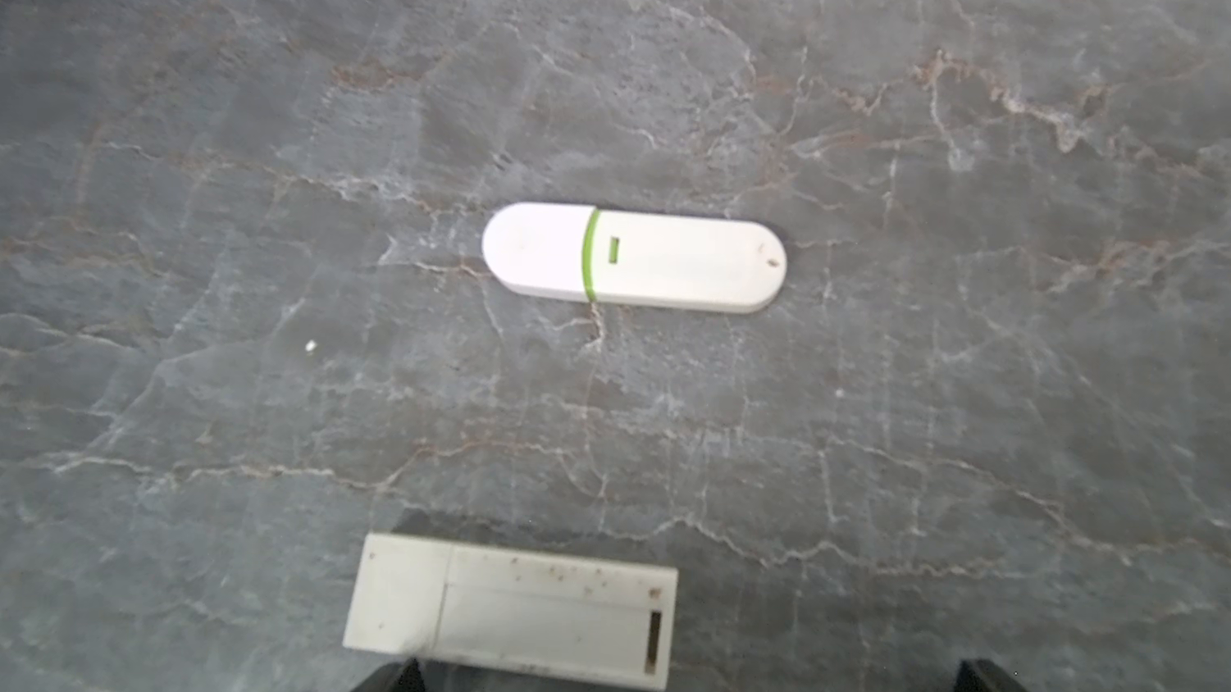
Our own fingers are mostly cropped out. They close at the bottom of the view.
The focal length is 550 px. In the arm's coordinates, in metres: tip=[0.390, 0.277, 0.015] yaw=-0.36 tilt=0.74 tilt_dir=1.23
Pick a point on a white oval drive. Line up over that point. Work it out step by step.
White oval drive: pixel (572, 252)
Spot straight below the gripper: (694, 683)
Error right in the image ≈ -0.025 m
Error up in the image ≈ 0.074 m
Image right, in the arm's axes = (cos(yaw), sin(yaw)) = (cos(-0.36), sin(-0.36)) = (0.936, -0.352)
Image up, in the arm's axes = (-sin(yaw), cos(yaw)) = (0.352, 0.936)
Move = error right × image right + error up × image up = -0.025 × (0.936, -0.352) + 0.074 × (0.352, 0.936) = (0.003, 0.078) m
Target = tip + move = (0.390, 0.277) + (0.003, 0.078) = (0.393, 0.355) m
Distance to move = √(0.003² + 0.078²) = 0.078 m
Already lined up (within 0.02 m)? 0.078 ≥ 0.02, so no
